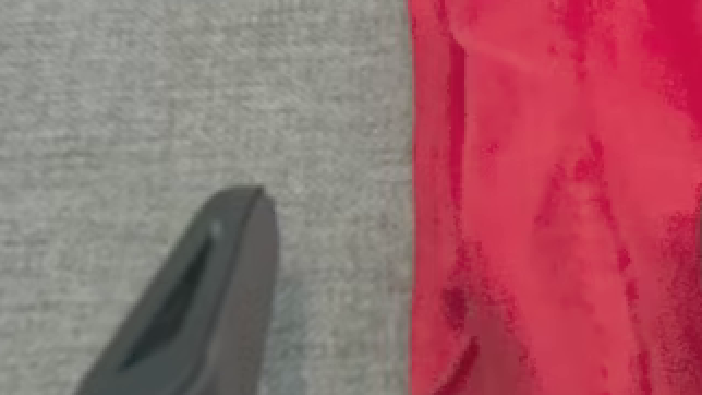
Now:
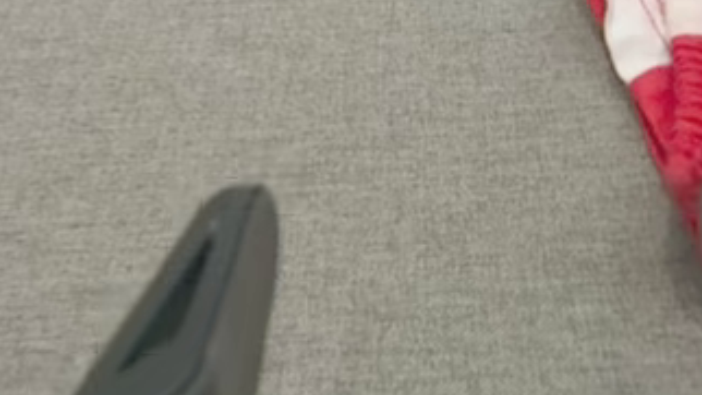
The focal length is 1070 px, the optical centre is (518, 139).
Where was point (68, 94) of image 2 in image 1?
out of view
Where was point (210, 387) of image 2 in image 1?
on the gripper
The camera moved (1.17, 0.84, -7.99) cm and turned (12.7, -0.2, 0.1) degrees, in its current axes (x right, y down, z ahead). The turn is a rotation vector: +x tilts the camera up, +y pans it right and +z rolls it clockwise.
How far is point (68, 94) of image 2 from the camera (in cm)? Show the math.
Same point in image 1: out of view, so can't triangulate
Depth: about 23.2 cm
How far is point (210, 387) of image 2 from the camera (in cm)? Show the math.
Same point in image 1: it moves with the camera, so can't triangulate
Depth: about 8.1 cm
